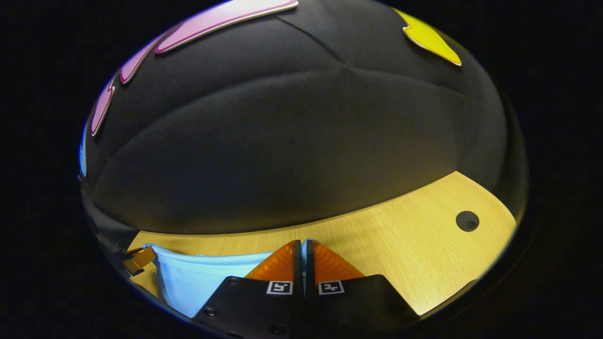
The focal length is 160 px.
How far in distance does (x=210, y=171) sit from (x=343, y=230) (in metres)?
0.197

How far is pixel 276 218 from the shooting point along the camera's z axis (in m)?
0.212

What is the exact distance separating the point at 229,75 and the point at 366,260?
0.843ft

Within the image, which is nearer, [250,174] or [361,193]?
[250,174]

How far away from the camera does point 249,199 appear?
176 millimetres

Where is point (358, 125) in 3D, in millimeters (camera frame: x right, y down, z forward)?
(53, -51, 128)

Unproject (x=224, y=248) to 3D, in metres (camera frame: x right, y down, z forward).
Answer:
(-0.137, 0.152, 0.210)

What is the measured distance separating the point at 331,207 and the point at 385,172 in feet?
0.308

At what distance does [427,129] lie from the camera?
138 mm

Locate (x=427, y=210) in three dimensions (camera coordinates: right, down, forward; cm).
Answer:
(20.1, 6.9, 17.5)

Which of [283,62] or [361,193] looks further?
[361,193]

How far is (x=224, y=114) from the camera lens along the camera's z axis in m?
0.107

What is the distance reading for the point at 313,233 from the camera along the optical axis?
211 millimetres

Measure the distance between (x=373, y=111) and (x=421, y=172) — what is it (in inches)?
6.38

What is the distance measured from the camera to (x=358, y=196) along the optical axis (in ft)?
0.662

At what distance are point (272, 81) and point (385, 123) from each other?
115 mm

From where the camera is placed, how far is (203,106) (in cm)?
9.6

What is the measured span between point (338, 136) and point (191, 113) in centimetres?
13.8

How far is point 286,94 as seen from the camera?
105 mm

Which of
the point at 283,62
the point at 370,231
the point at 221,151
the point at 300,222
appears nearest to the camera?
the point at 283,62

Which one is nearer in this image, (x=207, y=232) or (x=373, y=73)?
(x=373, y=73)

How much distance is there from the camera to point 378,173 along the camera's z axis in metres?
0.176

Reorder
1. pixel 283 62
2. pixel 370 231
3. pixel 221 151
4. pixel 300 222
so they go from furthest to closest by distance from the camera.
pixel 300 222
pixel 370 231
pixel 221 151
pixel 283 62
